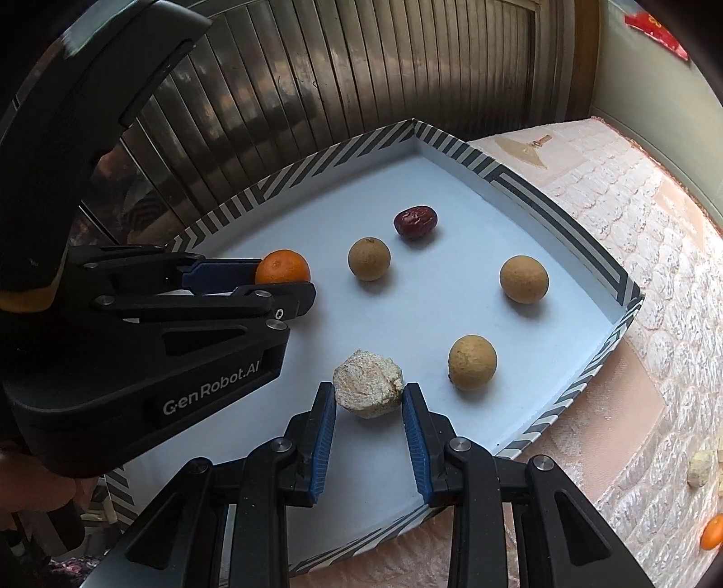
| camera distance difference point x=152, y=209 vs point x=383, y=554 (cm) | 11.3 |
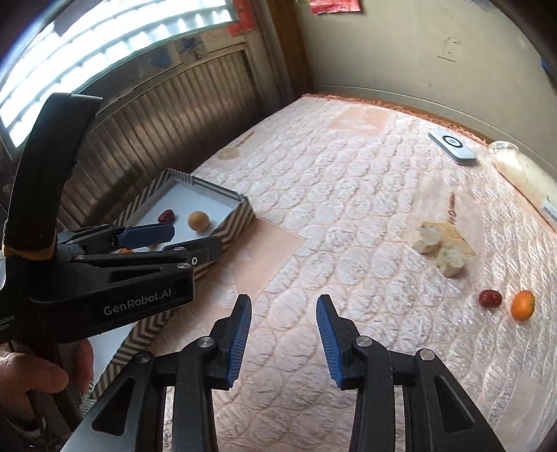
| camera distance difference point x=393, y=330 vs point x=199, y=377 (cm) | 9.8 |
